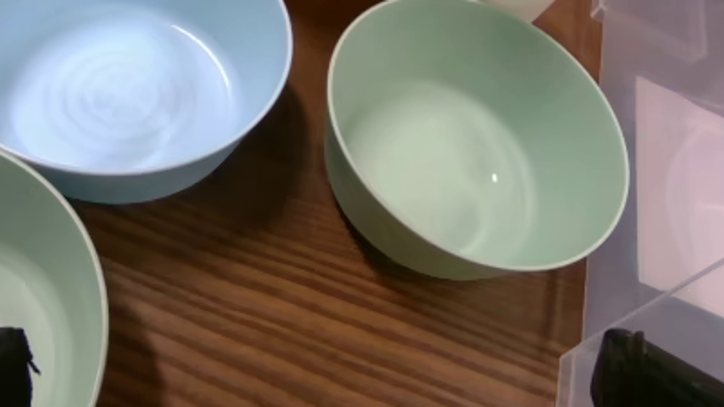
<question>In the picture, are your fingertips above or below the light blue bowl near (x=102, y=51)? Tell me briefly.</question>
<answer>The fingertips appear below the light blue bowl near (x=102, y=51) in the picture.</answer>
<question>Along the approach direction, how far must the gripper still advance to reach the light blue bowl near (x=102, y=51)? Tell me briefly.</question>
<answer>Approx. 16.5 centimetres.</answer>
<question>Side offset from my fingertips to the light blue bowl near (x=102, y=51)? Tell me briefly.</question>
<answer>Approximately 8.9 centimetres left.</answer>
